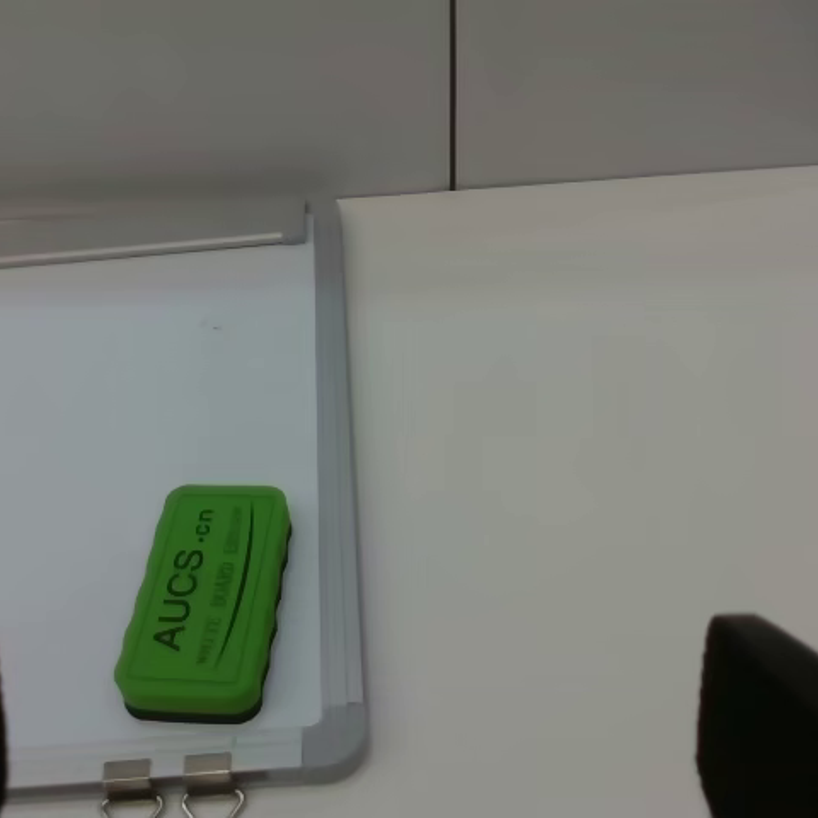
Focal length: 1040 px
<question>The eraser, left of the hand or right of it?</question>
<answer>left</answer>
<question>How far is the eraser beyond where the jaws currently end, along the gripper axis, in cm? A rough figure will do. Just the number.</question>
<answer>26</answer>
